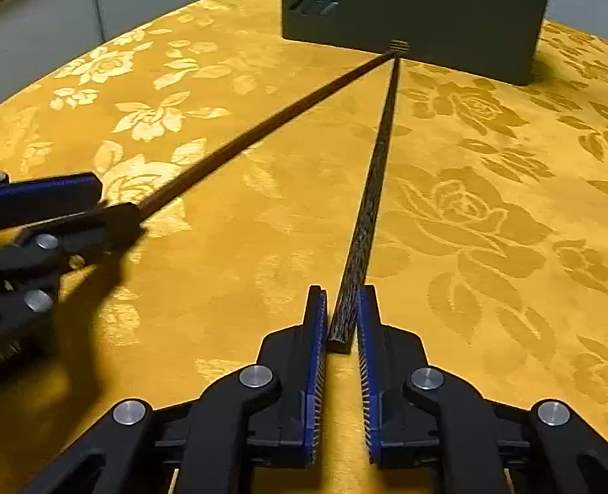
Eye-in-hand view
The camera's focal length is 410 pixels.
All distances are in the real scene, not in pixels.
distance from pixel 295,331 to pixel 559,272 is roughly 11.1 centimetres
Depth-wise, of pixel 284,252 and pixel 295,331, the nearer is pixel 295,331.
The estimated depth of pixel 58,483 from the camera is 5.3 centimetres.
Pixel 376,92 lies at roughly 24.1 centimetres from the camera.
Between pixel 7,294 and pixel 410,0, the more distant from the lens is pixel 410,0.
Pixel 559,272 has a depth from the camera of 14.1 centimetres.
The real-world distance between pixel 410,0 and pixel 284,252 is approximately 21.9 centimetres.
